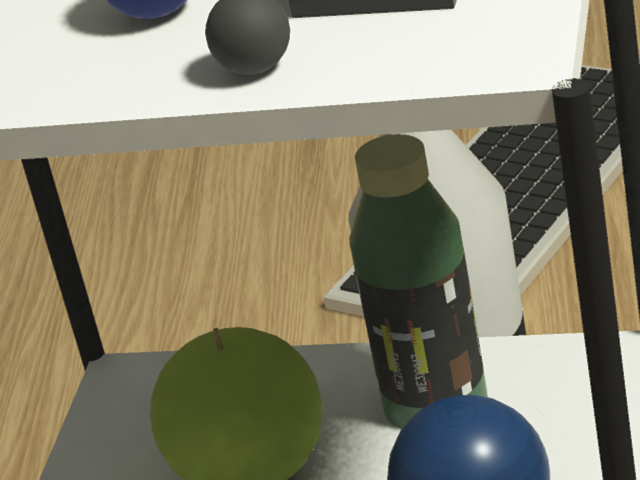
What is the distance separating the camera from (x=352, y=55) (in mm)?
683

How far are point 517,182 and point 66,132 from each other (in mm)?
867

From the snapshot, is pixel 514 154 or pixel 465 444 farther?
pixel 514 154

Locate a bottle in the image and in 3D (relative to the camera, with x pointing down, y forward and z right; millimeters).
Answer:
(412,282), at (18, 850, 40)

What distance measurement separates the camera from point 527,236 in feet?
4.758

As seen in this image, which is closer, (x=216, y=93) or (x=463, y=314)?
(x=216, y=93)

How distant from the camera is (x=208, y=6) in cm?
73.6

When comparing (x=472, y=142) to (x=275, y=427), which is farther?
(x=472, y=142)

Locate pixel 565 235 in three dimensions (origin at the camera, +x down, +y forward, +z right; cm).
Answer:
(-0.3, 146.2, 18.1)

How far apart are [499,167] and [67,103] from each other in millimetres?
882

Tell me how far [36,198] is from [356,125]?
0.316 meters

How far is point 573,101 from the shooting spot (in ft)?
2.078

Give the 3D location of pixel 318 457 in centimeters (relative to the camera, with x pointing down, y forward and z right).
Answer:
(9.8, 89.5, -0.1)

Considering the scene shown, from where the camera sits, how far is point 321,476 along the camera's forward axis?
0.883 meters

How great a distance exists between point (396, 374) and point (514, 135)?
2.352 ft

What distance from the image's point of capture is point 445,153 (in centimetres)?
106.4

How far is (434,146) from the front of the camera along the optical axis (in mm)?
1061

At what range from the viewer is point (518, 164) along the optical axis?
1536 mm
